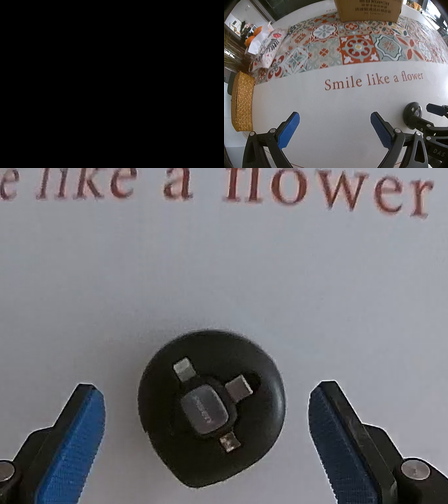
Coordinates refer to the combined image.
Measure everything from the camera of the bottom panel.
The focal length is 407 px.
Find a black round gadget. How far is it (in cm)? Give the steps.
Location: (211, 408)
Endpoints: (148, 435), (278, 371)
Apparent span = sqrt((278 - 148)^2 + (435 - 371)^2) = 145 px
Physical span: about 5.2 cm
Depth = focal length * physical span / apparent span = 407 * 5.2 / 145 = 14.6 cm
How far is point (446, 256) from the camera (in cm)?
14.9
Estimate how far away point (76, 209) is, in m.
0.182
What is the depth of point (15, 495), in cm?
6.8
